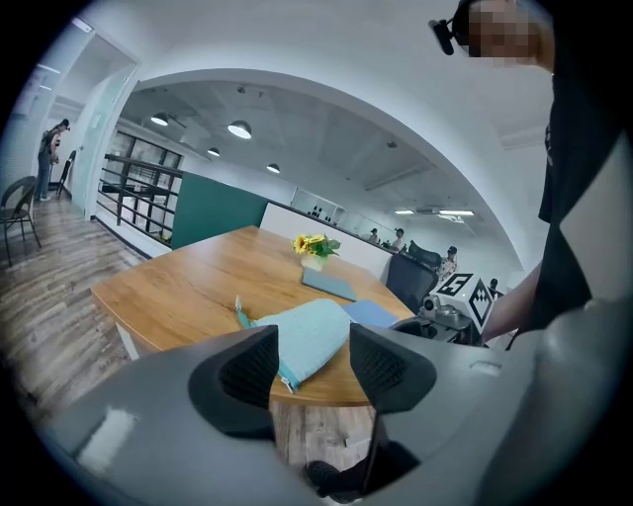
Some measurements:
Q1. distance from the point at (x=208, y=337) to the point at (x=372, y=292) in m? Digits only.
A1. 0.695

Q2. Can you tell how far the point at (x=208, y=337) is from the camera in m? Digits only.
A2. 0.185

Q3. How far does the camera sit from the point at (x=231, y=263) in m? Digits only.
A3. 0.433

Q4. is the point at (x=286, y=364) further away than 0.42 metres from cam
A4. No.

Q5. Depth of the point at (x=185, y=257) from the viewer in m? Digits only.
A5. 0.342

